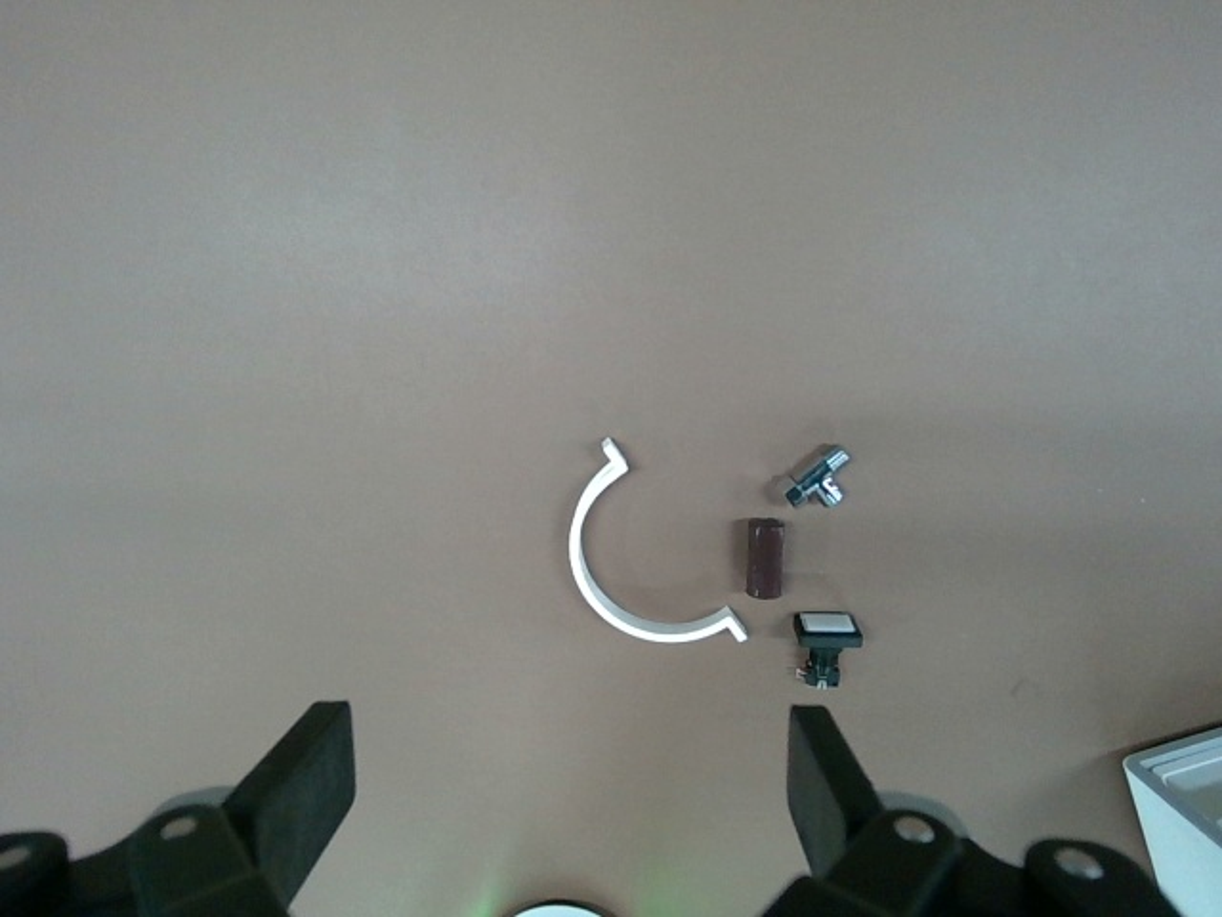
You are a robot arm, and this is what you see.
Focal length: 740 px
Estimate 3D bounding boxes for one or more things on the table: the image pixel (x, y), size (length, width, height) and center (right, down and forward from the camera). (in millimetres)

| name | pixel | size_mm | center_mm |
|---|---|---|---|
| dark brown cylinder | [766, 535] | [64, 27, 25] | [124, 80, 604] |
| white curved plastic piece | [722, 619] | [196, 94, 16] | [20, 89, 615] |

